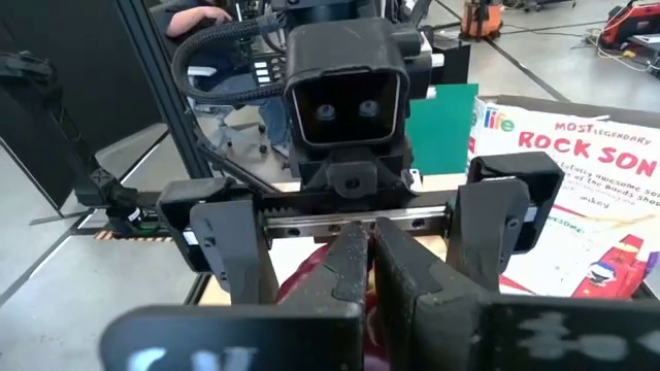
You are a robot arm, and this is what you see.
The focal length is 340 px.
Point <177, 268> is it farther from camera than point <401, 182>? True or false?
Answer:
True
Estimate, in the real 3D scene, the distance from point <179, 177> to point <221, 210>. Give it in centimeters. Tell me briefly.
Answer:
Straight-line distance, point <179, 177> to point <221, 210>: 286.6 centimeters.
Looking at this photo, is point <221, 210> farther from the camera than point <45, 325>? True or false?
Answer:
False
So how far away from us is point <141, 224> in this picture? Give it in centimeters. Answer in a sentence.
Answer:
The camera's distance to point <141, 224> comes out to 80.1 centimeters.
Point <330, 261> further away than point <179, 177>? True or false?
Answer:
False
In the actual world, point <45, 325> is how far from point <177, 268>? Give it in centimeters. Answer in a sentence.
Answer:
The vector from point <45, 325> to point <177, 268> has a length of 69.5 centimeters.
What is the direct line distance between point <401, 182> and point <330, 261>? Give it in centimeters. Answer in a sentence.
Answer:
A string stretched from point <401, 182> to point <330, 261> would measure 9.4 centimeters.
